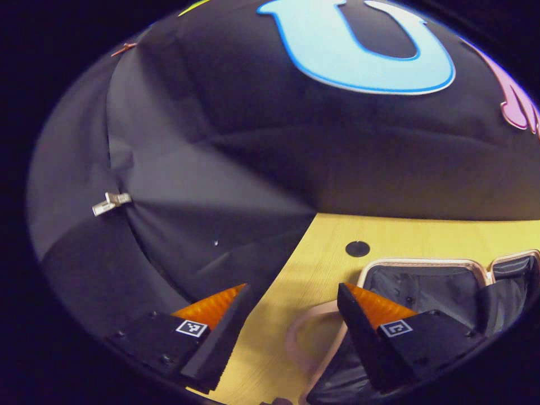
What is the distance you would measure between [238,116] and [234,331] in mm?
348

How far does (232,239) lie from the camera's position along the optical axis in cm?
44.5

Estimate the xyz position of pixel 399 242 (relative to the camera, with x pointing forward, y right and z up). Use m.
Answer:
(0.271, 0.243, -0.087)

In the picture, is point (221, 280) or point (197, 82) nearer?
point (197, 82)

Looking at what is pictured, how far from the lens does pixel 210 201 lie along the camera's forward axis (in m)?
0.398

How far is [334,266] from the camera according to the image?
26.8 centimetres

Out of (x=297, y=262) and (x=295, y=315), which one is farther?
(x=297, y=262)

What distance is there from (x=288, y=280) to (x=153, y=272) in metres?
0.316

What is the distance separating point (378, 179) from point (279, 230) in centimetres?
28.5

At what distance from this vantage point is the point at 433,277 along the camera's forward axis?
0.423ft

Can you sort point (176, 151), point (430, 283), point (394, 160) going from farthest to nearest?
point (176, 151) → point (394, 160) → point (430, 283)

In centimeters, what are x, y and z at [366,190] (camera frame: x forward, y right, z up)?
(33.1, 19.7, 2.8)

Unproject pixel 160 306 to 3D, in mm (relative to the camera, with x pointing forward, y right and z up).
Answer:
(289, -265, -262)

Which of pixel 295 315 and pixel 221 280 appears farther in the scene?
pixel 221 280

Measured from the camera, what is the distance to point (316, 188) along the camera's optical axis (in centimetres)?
38.5

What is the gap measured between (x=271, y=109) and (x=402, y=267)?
33.2cm

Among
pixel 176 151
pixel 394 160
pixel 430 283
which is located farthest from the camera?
pixel 176 151

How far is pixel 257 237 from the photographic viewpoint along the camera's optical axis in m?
0.467

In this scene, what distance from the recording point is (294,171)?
36.9 centimetres

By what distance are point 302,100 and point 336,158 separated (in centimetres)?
13.4

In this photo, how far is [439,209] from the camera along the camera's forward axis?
0.261 m

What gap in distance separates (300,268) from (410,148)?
29.7 cm

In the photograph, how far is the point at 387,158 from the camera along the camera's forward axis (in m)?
0.251
